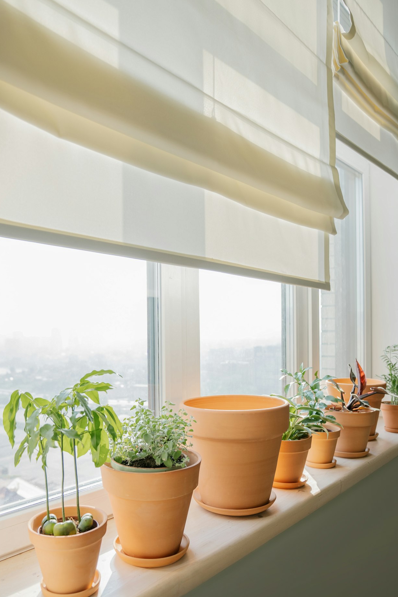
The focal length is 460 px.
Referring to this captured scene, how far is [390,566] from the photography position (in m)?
1.59

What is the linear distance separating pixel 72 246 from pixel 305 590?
1044mm

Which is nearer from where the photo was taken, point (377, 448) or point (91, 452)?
point (91, 452)

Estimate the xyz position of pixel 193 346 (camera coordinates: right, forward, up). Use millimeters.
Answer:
(-12, 1073, -111)

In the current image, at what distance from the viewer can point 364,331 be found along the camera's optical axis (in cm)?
207

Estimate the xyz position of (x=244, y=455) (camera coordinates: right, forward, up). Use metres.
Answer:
(0.08, 0.86, -0.29)

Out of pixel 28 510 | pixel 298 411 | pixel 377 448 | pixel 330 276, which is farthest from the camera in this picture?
pixel 330 276

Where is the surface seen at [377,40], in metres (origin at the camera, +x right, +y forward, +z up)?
(0.58, 1.49, 0.85)

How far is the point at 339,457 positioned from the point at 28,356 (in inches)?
37.1

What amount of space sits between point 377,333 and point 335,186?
1.14 metres

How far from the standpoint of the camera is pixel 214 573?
751 millimetres

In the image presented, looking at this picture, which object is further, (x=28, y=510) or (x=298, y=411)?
(x=298, y=411)

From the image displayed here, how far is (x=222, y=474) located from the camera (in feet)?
2.86

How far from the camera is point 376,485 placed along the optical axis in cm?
153

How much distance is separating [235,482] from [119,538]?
0.23m

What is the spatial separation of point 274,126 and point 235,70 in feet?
0.50

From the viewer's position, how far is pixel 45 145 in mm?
614

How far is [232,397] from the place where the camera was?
1.07 m

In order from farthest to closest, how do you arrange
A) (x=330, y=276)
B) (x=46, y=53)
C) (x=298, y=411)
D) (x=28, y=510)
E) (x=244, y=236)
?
1. (x=330, y=276)
2. (x=298, y=411)
3. (x=244, y=236)
4. (x=28, y=510)
5. (x=46, y=53)

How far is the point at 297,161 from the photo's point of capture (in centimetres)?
106

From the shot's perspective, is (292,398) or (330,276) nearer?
(292,398)

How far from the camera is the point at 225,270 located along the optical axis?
0.88 meters

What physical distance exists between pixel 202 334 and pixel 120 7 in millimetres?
718
